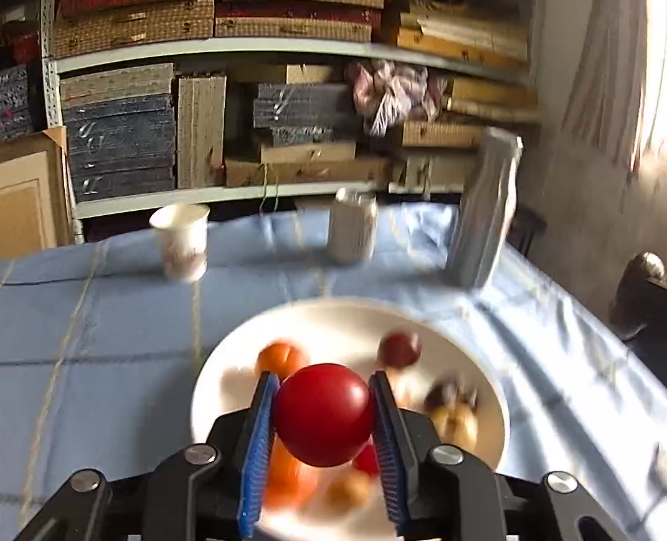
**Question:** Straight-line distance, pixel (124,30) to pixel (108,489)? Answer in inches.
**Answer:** 49.7 in.

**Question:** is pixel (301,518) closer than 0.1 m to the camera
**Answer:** No.

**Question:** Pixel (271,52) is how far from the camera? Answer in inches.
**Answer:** 47.1 in.

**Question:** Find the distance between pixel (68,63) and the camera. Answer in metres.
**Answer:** 0.854 m.

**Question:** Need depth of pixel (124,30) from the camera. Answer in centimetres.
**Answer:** 86.5 cm.

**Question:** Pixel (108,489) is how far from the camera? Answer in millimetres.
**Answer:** 60 mm.

